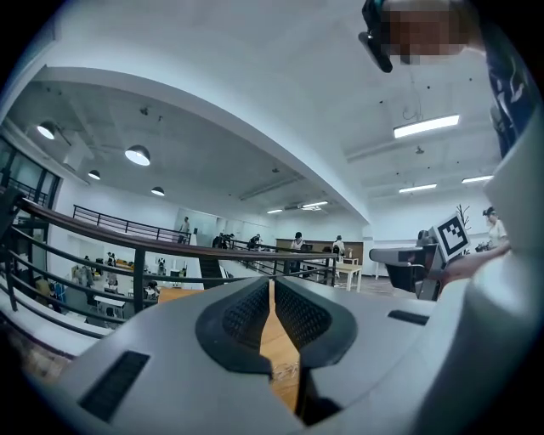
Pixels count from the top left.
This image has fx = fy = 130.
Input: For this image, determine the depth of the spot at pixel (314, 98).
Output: 6 ft
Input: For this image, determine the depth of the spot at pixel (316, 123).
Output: 7 ft
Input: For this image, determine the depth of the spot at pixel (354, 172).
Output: 12 ft
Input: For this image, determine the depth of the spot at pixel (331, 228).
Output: 17 ft
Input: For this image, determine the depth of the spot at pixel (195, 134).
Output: 9 ft
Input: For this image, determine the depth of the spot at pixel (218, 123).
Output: 4 ft
